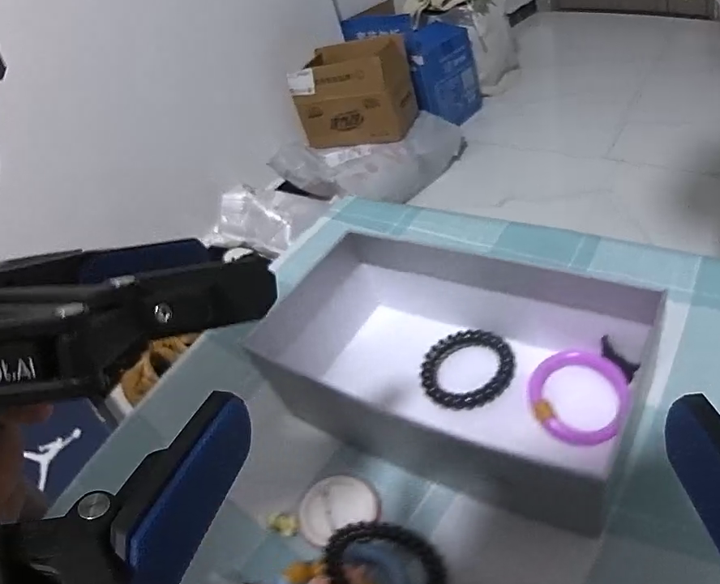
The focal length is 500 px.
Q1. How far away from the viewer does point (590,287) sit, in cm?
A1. 21.1

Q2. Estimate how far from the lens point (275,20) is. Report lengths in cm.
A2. 114.1

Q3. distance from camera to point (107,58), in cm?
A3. 87.5

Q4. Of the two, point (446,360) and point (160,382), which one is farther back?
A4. point (160,382)

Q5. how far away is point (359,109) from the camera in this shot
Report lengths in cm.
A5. 113.0

